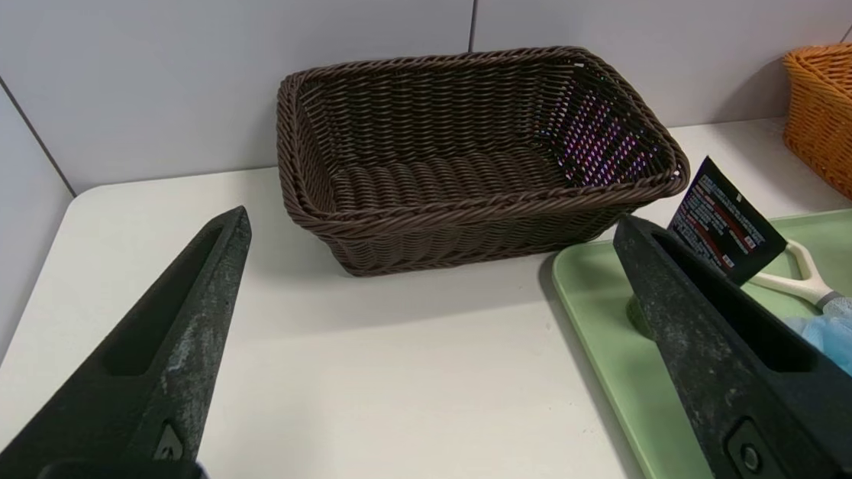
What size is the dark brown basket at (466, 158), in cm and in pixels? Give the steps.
Real span ≈ 29.5 cm
Edges: (280, 178), (668, 133)
Apparent span = √((668 − 280)² + (178 − 133)²) = 391 px
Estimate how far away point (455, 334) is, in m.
0.373
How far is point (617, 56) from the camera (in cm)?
48.2
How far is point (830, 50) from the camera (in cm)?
50.3
